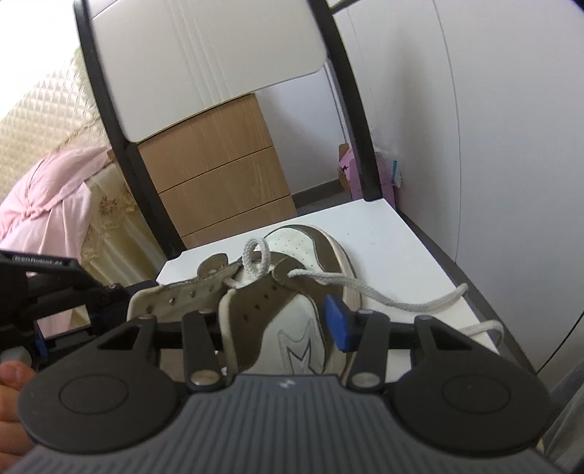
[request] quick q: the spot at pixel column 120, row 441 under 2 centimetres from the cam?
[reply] nope
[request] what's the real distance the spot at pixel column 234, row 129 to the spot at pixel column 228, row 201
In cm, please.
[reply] 19.3 centimetres
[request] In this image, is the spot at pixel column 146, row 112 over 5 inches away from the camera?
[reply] yep
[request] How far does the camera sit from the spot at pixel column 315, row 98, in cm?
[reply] 102.8 centimetres
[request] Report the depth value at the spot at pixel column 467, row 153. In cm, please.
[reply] 40.9 centimetres
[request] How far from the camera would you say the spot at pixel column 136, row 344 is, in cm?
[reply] 6.6 centimetres
